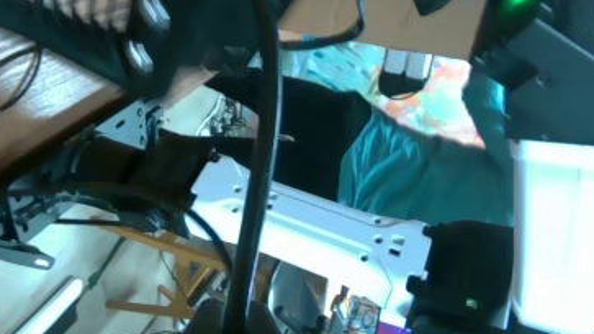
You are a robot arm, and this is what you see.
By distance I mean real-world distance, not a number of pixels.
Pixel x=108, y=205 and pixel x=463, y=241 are 0.304 meters apart.
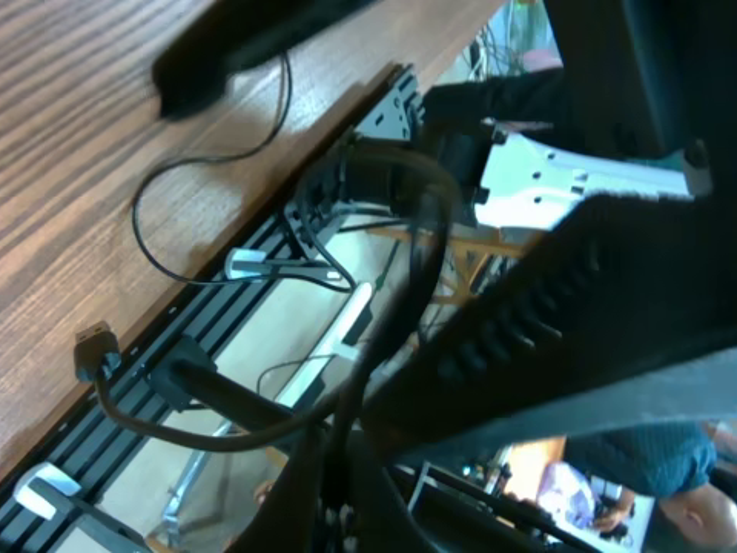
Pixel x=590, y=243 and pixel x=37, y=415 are 0.352 meters apart.
